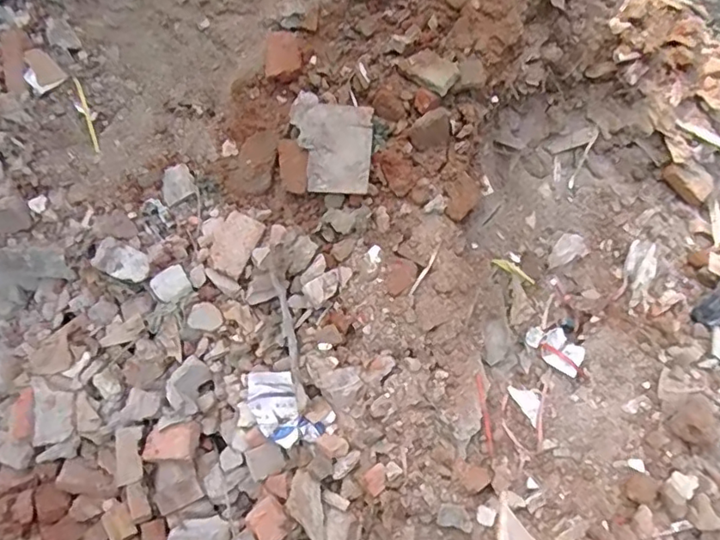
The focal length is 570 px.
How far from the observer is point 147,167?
4.401 feet

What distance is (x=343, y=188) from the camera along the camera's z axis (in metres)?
1.257

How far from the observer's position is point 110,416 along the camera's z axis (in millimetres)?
1319

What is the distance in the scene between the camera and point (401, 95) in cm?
125.2

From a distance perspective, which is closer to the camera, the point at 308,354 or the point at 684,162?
the point at 308,354

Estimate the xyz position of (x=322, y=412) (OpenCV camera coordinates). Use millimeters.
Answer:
(-79, 301, 1205)

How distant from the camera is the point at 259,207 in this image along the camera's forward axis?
4.301ft

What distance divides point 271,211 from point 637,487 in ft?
3.260

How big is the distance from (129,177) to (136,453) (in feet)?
2.101

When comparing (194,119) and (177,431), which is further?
(194,119)

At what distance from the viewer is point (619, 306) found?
4.524 feet

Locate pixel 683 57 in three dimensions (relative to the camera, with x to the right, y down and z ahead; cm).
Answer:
(74.4, -48.9, 130.9)

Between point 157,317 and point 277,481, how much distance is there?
442mm

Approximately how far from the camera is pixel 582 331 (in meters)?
1.403

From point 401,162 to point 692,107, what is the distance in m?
0.706

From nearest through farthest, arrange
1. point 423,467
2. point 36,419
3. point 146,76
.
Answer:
point 423,467 → point 36,419 → point 146,76

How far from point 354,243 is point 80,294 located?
28.02 inches

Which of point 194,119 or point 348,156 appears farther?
point 194,119

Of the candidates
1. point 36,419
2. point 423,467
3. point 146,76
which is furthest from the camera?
point 146,76

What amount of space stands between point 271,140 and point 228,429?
0.655 metres

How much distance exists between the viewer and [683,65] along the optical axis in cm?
131.6

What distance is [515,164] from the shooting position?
1423 mm

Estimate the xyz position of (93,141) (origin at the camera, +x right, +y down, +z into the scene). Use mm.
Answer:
(-661, -318, 1411)
